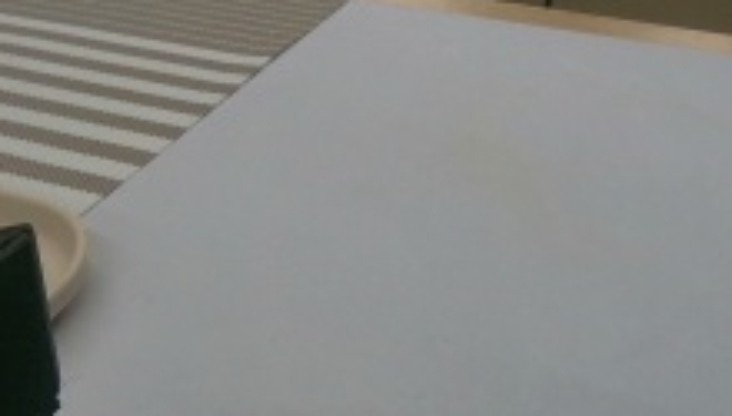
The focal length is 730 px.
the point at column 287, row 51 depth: 0.377 meters
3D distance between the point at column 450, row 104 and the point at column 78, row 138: 0.159 meters
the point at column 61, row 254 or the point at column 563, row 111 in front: the point at column 61, row 254
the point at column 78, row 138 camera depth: 0.292 meters
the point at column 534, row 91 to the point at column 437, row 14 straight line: 0.114 meters
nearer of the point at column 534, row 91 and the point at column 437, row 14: the point at column 534, row 91
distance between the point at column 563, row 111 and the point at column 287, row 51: 0.143 meters
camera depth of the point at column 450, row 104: 0.329 meters
